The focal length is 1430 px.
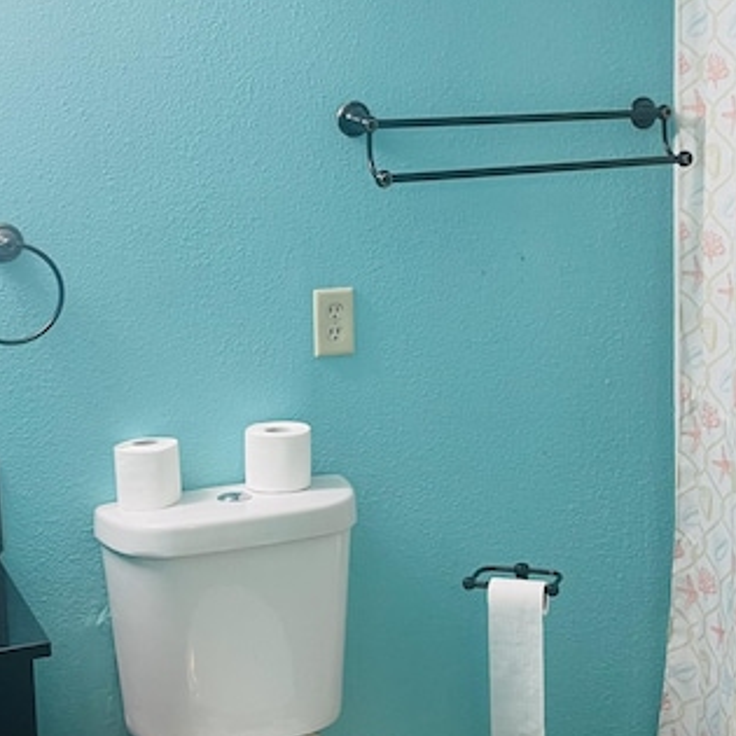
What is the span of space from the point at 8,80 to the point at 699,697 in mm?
1703

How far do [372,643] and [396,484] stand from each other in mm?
291

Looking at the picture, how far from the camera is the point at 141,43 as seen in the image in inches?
91.0

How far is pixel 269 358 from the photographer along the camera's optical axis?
246cm

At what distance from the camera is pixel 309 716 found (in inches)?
94.2

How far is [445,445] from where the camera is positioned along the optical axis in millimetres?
2615

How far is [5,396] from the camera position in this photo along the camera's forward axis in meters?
2.31

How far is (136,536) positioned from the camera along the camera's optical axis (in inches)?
88.4

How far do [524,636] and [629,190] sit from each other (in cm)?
85

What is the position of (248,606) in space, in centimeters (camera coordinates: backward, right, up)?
(-231, -19, -38)

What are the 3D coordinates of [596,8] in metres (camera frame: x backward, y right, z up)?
(-2.61, 0.42, 0.66)

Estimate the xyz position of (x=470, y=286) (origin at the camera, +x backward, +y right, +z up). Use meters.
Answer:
(-2.59, 0.19, 0.15)

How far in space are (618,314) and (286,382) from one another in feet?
2.20

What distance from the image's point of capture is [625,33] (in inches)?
104

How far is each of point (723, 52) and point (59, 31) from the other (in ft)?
3.81

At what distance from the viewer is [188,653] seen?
2299 millimetres

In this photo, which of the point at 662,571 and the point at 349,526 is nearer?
the point at 349,526

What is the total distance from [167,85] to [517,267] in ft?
2.37

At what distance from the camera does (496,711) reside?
257 centimetres
